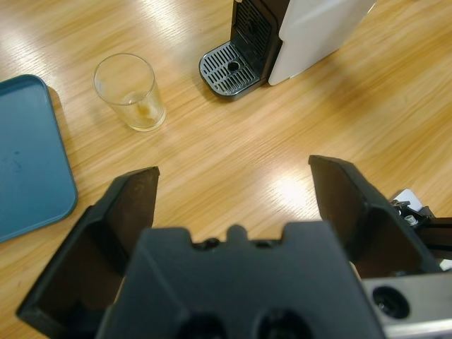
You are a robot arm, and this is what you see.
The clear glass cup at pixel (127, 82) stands 7.8 cm high.
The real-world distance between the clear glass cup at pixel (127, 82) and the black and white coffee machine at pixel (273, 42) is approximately 21.6 cm.
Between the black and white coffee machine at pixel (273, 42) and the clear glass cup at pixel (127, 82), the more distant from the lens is the clear glass cup.
